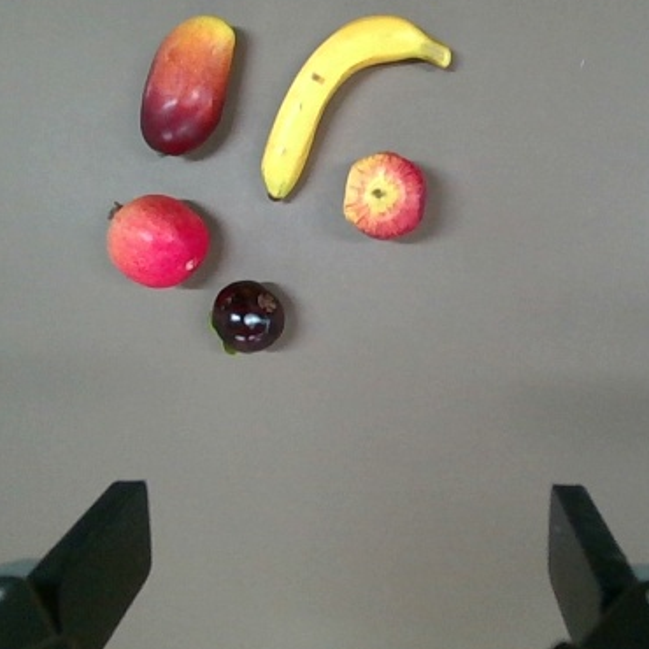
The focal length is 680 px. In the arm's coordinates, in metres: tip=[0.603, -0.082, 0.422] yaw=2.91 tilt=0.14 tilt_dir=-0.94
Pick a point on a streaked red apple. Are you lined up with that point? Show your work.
Streaked red apple: at (383, 200)
Where the gripper would land: (433, 334)
Gap right in the picture ≈ -0.033 m
Gap up in the picture ≈ 0.109 m
Picture right, in the arm's axes = (cos(yaw), sin(yaw)) = (cos(2.91), sin(2.91)) = (-0.973, 0.230)
Picture up, in the arm's axes = (-sin(yaw), cos(yaw)) = (-0.230, -0.973)
Move = gap right * picture right + gap up * picture up = -0.033 * (-0.973, 0.230) + 0.109 * (-0.230, -0.973) = (0.007, -0.114) m
Goal = tip + move = (0.603, -0.082) + (0.007, -0.114) = (0.610, -0.196) m
Distance to move = sqrt(0.007^2 + (-0.114)^2) = 0.114 m
Lined up (within 0.02 m)? 0.114 >= 0.02, so no
